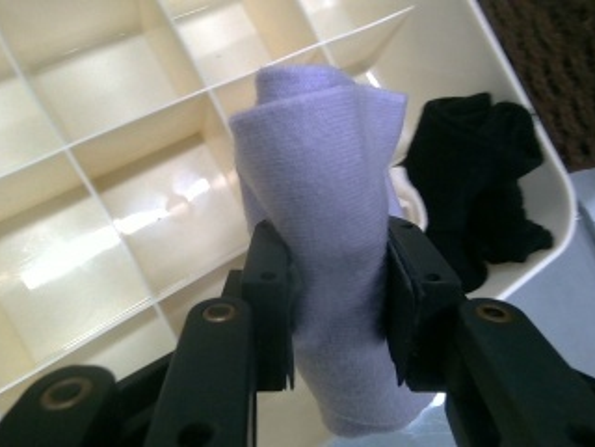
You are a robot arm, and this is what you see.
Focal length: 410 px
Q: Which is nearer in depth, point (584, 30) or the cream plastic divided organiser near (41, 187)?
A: Checking point (584, 30) against the cream plastic divided organiser near (41, 187), the one with less depth is the cream plastic divided organiser near (41, 187).
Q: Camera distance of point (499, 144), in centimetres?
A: Looking through the camera, point (499, 144) is about 15.4 centimetres away.
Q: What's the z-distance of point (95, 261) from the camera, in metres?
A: The camera sees point (95, 261) at a depth of 0.183 metres.
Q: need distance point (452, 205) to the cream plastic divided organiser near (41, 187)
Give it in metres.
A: From point (452, 205) to the cream plastic divided organiser near (41, 187) it is 0.167 metres.
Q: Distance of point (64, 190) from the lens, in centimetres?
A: Along the camera's viewing axis, point (64, 190) is 17.9 centimetres out.
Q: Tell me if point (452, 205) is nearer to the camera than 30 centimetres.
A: Yes.
